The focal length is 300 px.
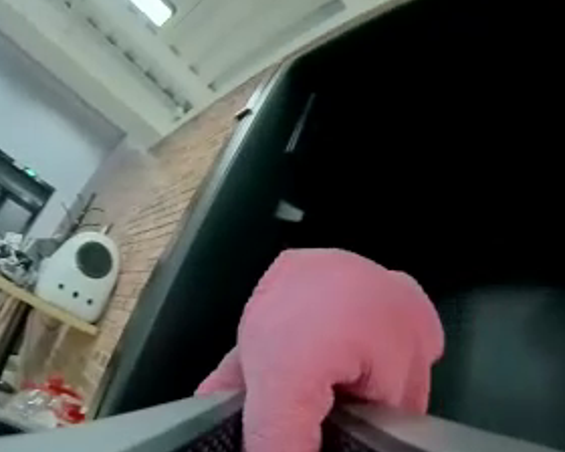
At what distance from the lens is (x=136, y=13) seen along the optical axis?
2.01 meters

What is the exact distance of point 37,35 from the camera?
1893 mm

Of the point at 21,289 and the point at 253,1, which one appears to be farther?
the point at 253,1

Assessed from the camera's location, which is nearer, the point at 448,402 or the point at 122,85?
the point at 448,402

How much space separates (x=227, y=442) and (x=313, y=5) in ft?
7.60

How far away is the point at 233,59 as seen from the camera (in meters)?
2.30

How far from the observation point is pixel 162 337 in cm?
15.1

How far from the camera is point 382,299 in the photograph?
0.10m

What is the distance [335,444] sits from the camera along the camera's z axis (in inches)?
3.06

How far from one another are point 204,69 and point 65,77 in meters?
1.28

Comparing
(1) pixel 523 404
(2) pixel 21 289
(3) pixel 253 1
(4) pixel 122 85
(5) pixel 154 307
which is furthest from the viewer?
(4) pixel 122 85

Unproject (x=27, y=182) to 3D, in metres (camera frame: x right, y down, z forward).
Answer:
(-3.922, -0.709, 3.886)

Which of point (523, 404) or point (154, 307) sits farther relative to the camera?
point (523, 404)

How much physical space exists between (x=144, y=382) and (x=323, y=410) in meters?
0.10

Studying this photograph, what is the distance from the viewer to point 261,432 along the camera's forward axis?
78 millimetres

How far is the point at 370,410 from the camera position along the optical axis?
0.08 m

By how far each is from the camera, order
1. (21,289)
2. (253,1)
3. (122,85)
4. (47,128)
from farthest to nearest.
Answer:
(47,128)
(122,85)
(253,1)
(21,289)

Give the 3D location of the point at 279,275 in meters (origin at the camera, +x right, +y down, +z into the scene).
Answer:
(-0.001, 0.018, 0.113)

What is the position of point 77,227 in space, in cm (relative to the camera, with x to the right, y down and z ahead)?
(-173.8, -0.6, 230.9)

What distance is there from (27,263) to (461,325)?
4.663 ft

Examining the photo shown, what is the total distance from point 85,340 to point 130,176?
1.77 metres

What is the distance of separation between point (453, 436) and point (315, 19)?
7.659ft

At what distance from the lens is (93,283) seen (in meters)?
1.19
